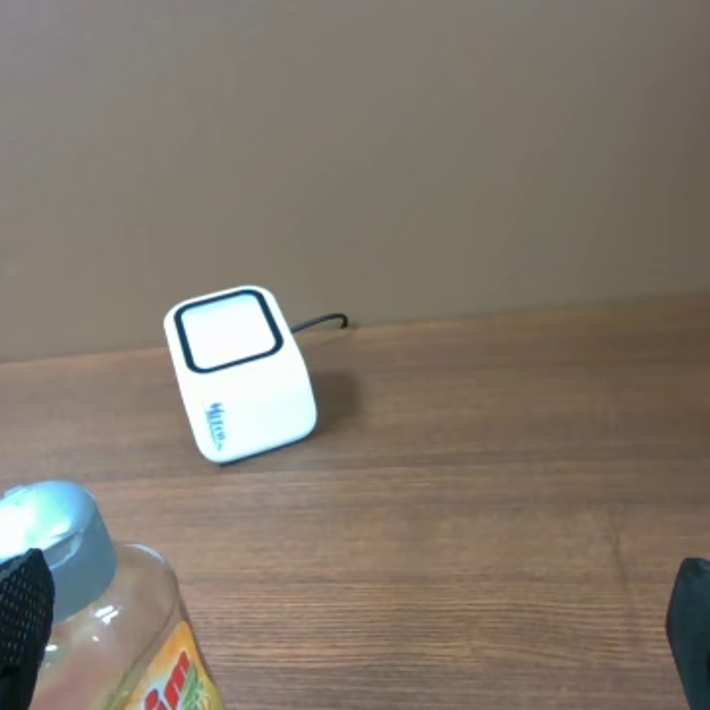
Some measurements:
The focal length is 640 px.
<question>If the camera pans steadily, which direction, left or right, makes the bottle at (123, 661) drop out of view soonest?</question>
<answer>right</answer>
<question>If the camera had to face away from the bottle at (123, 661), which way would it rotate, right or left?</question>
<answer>right</answer>
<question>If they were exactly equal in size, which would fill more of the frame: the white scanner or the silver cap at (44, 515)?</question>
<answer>the silver cap</answer>
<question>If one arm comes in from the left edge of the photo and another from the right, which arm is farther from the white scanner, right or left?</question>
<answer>right</answer>
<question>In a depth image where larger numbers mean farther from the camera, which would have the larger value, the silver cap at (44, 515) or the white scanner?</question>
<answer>the white scanner</answer>
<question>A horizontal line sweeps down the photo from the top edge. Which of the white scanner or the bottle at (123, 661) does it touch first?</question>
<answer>the white scanner</answer>
